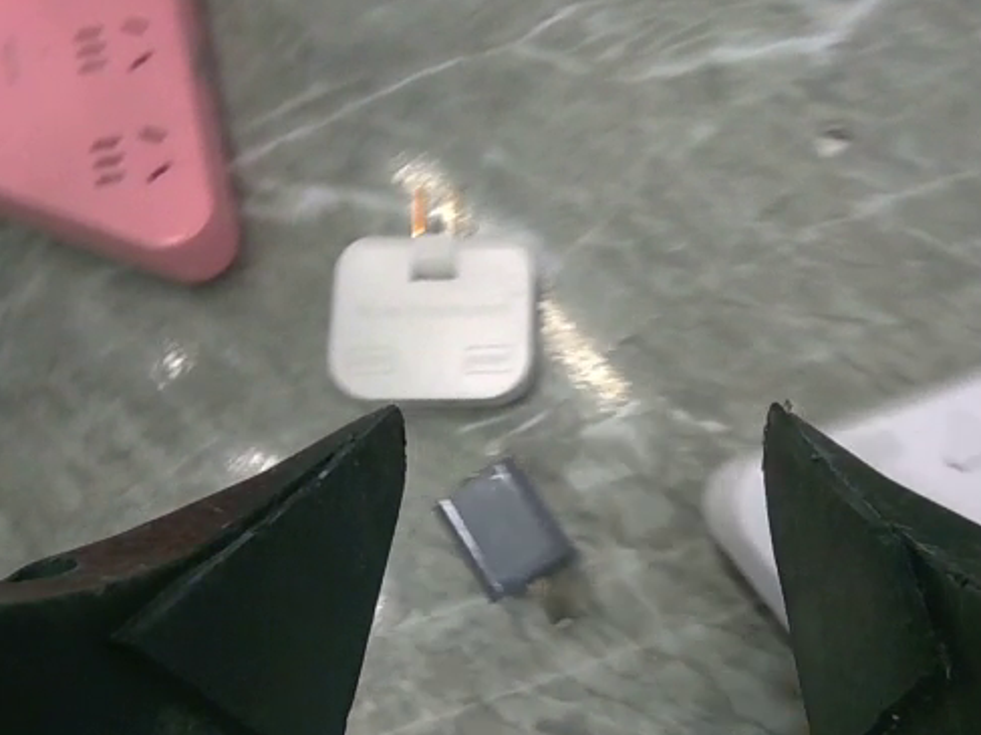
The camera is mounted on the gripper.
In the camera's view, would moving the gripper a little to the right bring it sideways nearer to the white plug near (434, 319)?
no
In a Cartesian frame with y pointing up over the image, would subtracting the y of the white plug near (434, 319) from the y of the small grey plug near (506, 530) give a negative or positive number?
negative
